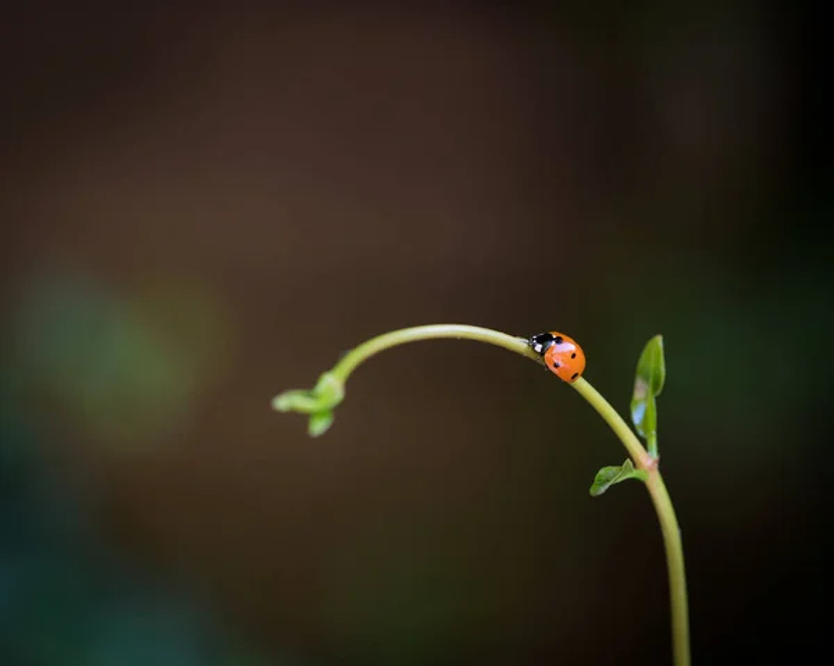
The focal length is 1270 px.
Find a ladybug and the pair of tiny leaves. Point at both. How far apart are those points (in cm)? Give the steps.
Ladybug: at (559, 355), depth ≈ 14.6 cm
Pair of tiny leaves: at (640, 415), depth ≈ 13.8 cm
Offset in the image plane ≈ 1.0 cm
Depth offset = 14.6 - 13.8 = 0.8 cm
Total distance = sqrt(offset in the image plane^2 + depth offset^2) = sqrt(1.0^2 + 0.8^2) = 1.3 cm
